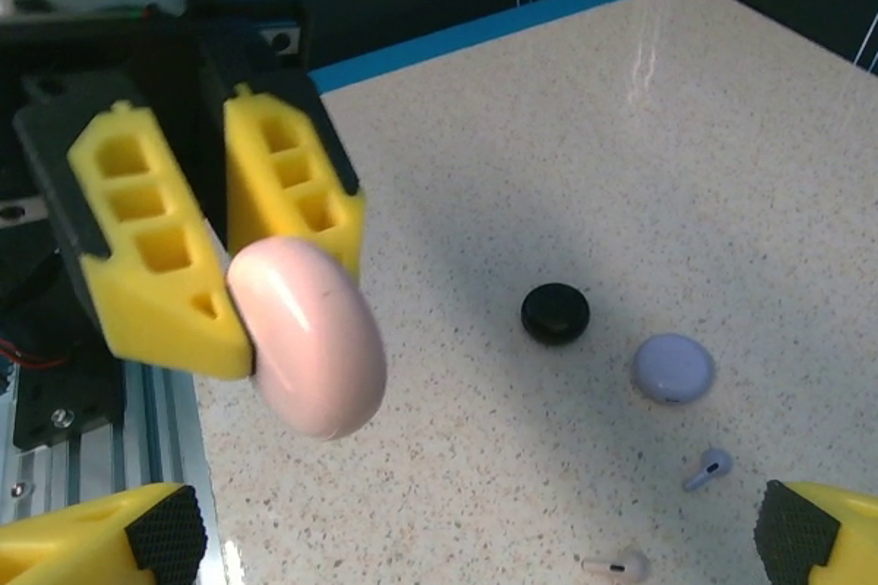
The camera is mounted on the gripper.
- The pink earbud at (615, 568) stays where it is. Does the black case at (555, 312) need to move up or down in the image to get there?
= down
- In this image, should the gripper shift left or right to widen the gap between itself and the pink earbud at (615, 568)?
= left
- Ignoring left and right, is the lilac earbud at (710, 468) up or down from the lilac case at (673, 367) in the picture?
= down
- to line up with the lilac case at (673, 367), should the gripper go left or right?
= right
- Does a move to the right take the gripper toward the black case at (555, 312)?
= yes
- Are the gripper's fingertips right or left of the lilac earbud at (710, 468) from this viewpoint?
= left
